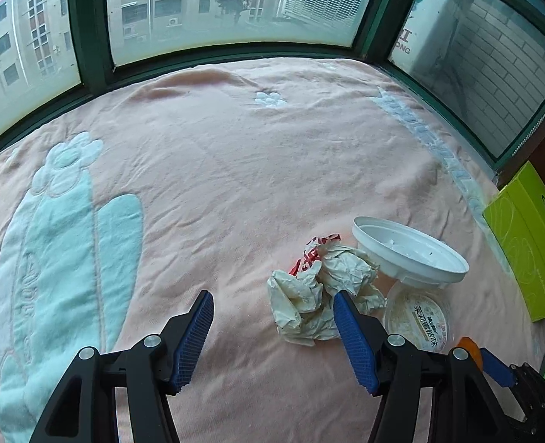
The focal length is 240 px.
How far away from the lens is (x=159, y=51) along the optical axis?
0.945 ft

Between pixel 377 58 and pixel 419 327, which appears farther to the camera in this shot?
pixel 377 58

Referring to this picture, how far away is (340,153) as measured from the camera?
237 millimetres

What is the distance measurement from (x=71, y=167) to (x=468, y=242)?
44.6 cm

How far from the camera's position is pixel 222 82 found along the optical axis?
28.1cm

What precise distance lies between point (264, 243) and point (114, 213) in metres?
0.123

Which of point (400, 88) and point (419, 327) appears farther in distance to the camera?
point (400, 88)

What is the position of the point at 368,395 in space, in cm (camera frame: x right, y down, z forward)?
(6.5, 11.6, 12.0)

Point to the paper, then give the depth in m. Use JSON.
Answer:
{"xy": [322, 292], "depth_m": 0.120}

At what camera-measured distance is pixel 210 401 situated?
107mm

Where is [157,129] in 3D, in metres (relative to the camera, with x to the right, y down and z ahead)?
(-0.120, -0.097, 0.215)

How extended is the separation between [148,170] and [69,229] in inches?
3.50

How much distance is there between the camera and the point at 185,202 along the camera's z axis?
0.577 feet

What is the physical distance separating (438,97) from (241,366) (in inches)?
26.55

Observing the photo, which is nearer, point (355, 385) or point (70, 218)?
point (355, 385)

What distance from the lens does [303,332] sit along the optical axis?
0.395 feet

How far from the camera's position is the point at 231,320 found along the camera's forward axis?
135mm

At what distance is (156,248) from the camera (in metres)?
0.153
